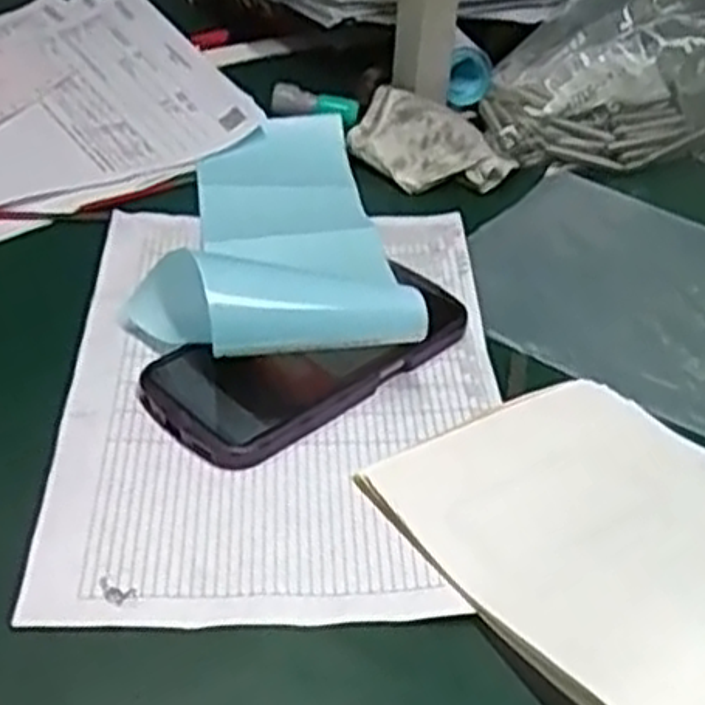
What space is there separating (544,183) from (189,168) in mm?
239

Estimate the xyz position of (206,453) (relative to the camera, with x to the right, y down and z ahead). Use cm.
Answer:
(-6.6, 4.6, 47.2)

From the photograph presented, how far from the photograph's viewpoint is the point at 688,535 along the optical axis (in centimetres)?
41.8

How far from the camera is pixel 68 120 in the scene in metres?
0.714

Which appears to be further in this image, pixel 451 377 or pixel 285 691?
pixel 451 377

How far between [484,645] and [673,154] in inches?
18.32

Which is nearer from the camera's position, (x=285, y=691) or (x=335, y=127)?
(x=285, y=691)

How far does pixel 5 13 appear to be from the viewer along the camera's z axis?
0.826 m

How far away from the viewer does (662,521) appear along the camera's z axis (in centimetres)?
42.7

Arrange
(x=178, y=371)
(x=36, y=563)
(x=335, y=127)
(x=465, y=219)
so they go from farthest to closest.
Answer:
(x=335, y=127) > (x=465, y=219) > (x=178, y=371) > (x=36, y=563)

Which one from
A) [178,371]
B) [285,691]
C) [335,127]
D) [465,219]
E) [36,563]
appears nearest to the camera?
[285,691]

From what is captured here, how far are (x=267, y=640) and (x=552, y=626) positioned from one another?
10.9cm

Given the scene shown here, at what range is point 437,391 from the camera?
0.522 m

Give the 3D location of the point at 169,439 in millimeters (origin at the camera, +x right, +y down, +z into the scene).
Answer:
(-84, 40, 478)

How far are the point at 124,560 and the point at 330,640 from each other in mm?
92

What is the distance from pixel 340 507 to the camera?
0.456 metres

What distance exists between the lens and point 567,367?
536 millimetres

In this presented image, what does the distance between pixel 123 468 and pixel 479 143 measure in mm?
352

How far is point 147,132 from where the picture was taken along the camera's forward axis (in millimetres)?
713

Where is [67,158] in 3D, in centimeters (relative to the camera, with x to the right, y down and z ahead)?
(-18.3, -12.5, 66.8)

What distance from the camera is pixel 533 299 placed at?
593 millimetres

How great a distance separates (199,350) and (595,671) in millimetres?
248

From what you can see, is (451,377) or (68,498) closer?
(68,498)
